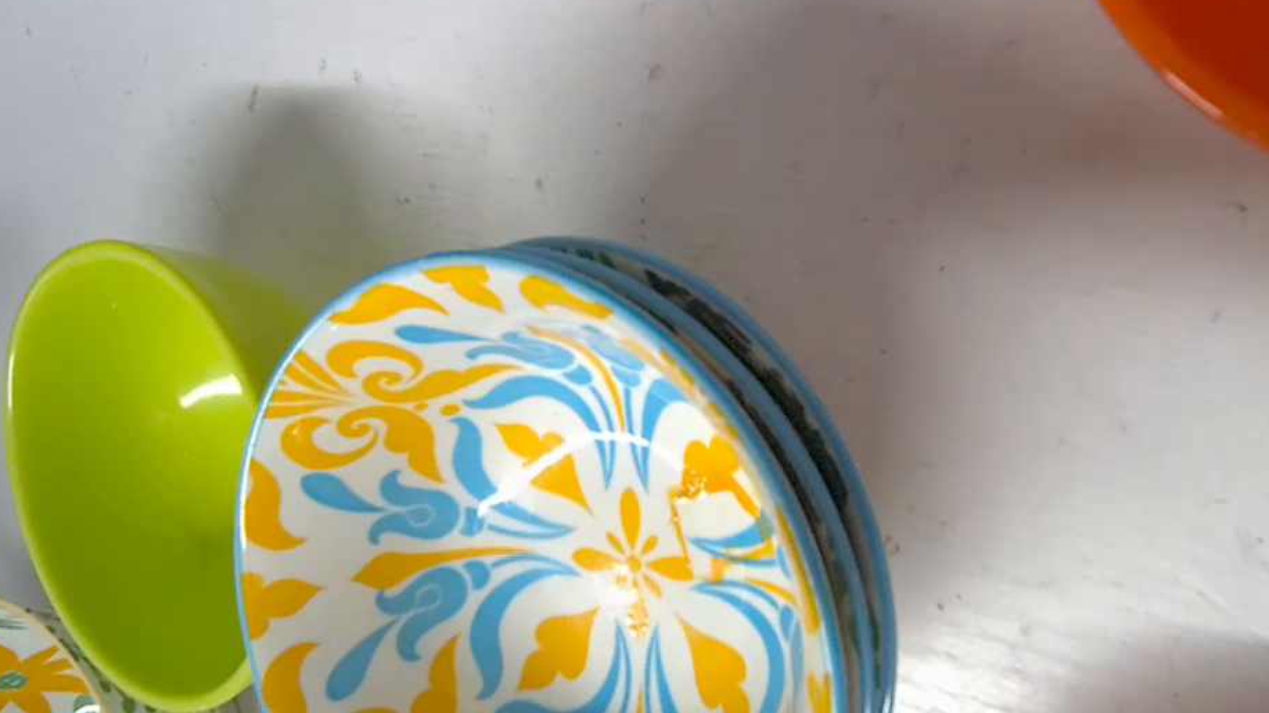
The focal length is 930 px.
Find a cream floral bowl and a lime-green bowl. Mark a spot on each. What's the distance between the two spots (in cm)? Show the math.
Cream floral bowl: pixel (542, 638), depth ≈ 19.5 cm
Lime-green bowl: pixel (154, 338), depth ≈ 25.8 cm
Gap in the image plane ≈ 13.3 cm
Depth gap = 25.8 − 19.5 = 6.3 cm
Straight-line distance = √(gap in the image plane² + depth gap²) = √(13.3² + 6.3²) = 14.7 cm
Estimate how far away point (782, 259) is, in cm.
20.3
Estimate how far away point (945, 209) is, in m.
0.18
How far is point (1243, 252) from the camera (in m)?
0.16
